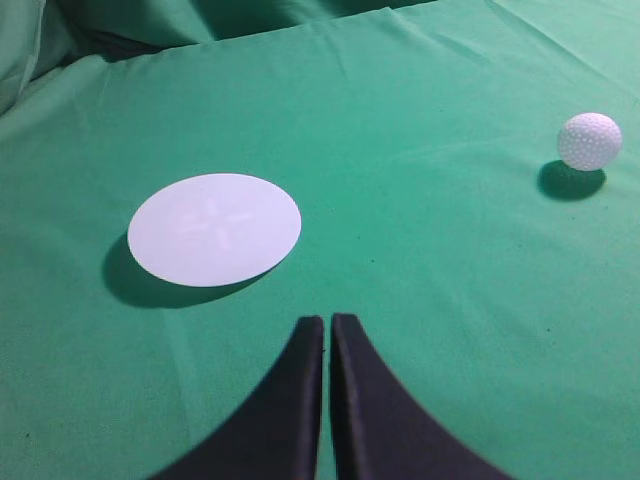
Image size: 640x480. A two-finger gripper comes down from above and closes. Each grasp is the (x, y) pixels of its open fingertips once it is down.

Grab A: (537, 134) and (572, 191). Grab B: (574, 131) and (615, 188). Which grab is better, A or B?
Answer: B

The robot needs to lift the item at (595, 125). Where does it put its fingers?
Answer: [[548, 160], [624, 154]]

